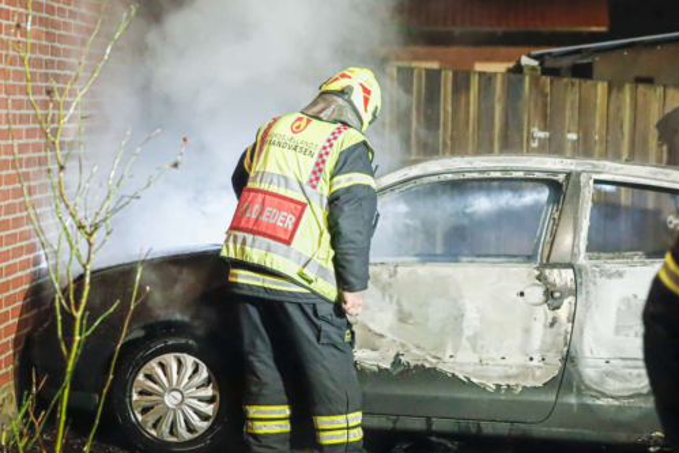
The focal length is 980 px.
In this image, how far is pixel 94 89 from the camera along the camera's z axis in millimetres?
7008

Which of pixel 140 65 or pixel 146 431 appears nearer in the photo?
pixel 146 431

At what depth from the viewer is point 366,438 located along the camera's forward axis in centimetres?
566

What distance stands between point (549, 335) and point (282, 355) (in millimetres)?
1345

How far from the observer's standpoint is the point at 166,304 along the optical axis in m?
5.21

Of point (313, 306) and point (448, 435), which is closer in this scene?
point (313, 306)

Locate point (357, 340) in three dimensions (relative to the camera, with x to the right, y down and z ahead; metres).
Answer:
(0.09, 0.59, 5.01)

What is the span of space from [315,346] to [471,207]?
164 inches

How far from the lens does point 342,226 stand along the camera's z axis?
4.56 meters

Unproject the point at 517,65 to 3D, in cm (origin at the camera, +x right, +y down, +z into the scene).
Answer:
(236, -212, 1300)

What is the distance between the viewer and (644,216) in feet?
29.0

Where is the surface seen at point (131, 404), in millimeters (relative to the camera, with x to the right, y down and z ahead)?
(-1105, 946, 5154)

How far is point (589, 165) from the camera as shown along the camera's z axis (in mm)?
5072

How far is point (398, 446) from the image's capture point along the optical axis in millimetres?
5436

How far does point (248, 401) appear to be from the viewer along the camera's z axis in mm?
4845

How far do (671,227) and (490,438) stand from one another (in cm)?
329

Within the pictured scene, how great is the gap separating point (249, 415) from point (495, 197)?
13.1ft

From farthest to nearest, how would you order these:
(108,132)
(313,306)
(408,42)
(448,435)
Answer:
(408,42) → (108,132) → (448,435) → (313,306)

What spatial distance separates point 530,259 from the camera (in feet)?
16.8

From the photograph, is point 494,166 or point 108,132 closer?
point 494,166

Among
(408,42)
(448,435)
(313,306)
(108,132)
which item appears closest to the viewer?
(313,306)

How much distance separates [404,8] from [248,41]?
215 inches

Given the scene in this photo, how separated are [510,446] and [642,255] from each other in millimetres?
1323
